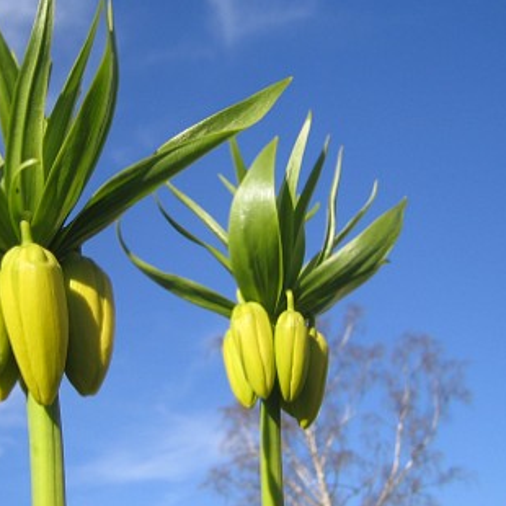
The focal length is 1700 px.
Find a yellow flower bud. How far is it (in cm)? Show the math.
Position in the image: (35, 317)
Edges: (25, 226), (48, 405)
Apparent size = √((48 − 25)² + (405 − 226)²) = 180 px
Real size ≈ 5.4 cm
Distance from the camera = focal length × real size / apparent size = 1700 × 5.4 / 180 = 51.0 cm
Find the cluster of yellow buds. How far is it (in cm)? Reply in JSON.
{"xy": [35, 319], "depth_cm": 51.1}
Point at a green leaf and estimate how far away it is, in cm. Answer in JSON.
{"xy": [31, 108], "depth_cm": 55.7}
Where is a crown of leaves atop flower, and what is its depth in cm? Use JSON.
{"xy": [25, 141], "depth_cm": 55.2}
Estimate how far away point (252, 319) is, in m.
0.671
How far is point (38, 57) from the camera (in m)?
0.559
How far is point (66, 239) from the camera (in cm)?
54.7
